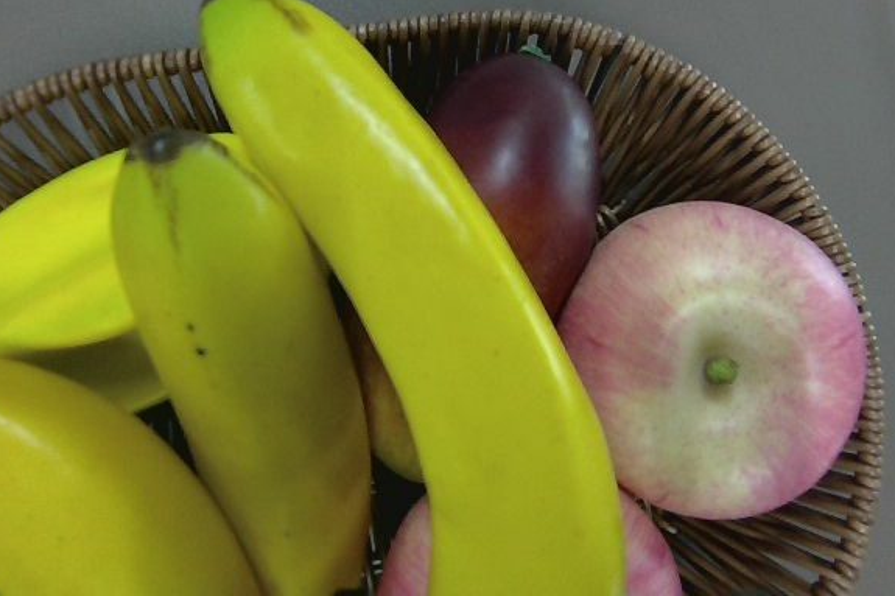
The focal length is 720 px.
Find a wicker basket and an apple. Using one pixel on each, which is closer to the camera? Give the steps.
Wicker basket: at (677, 140), depth ≈ 23.5 cm
Apple: at (708, 324), depth ≈ 17.7 cm
Depths: 17.7 < 23.5
Closer to the camera: apple
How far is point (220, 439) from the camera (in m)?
0.15
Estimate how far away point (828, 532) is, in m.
0.21
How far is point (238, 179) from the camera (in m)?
0.13
